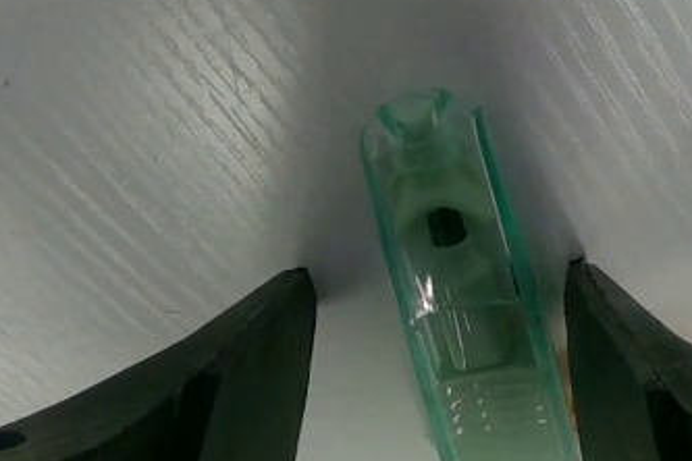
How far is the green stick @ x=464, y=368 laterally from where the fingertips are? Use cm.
right: 0.5 cm
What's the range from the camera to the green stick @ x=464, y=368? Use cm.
14.6 cm
